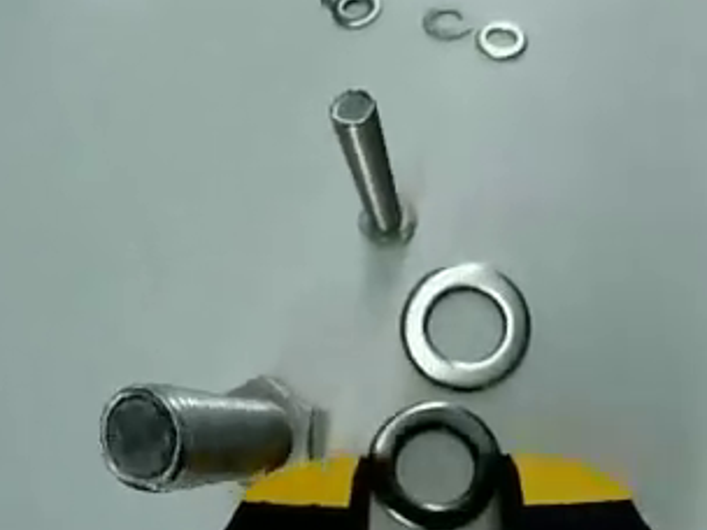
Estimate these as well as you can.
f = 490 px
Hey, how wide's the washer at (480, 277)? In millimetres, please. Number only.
37

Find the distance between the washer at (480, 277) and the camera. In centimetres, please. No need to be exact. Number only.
15

